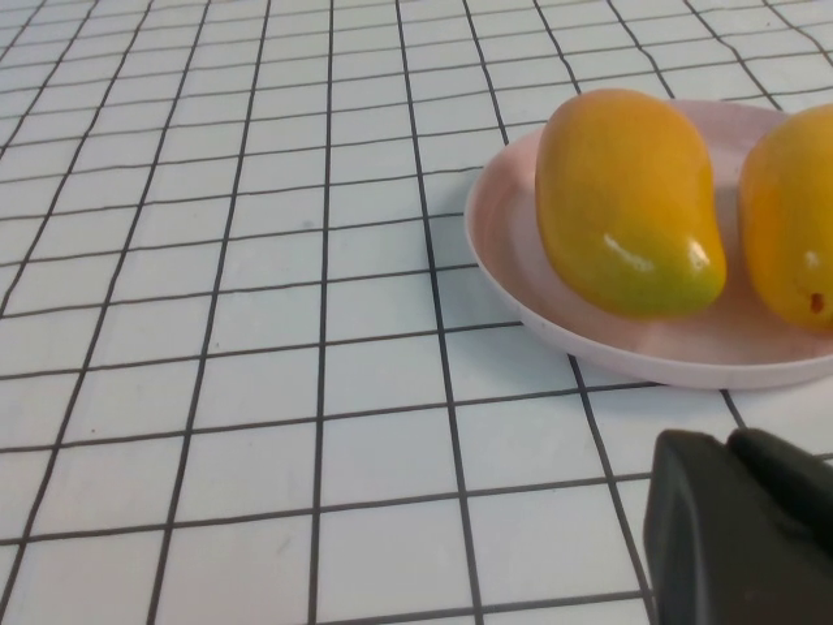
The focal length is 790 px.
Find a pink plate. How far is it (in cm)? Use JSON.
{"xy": [733, 345], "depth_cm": 29.5}
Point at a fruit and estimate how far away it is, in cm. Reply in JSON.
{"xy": [629, 231], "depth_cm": 27.4}
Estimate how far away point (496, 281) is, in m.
0.30
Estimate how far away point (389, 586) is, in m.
0.24
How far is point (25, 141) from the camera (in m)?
0.47
